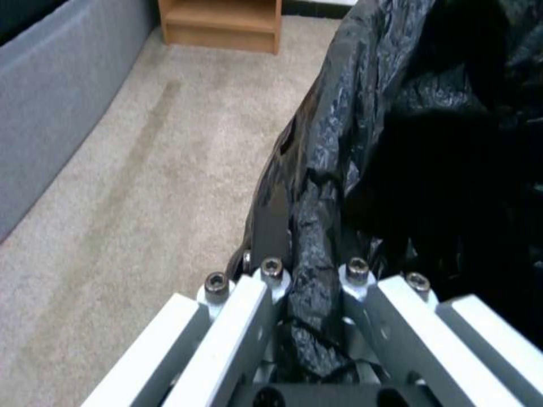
**Which of these two is further from the camera: the surface at [81, 168], the surface at [350, 89]?**
The surface at [81, 168] is more distant.

**Next, the distance between the surface at [350, 89] and the surface at [371, 83]. Give it in millimetres.**
Roughly 14 mm in a straight line.

**Does the surface at [150, 200] fall at a range of less than 200 mm from the camera? Yes or no?**
No

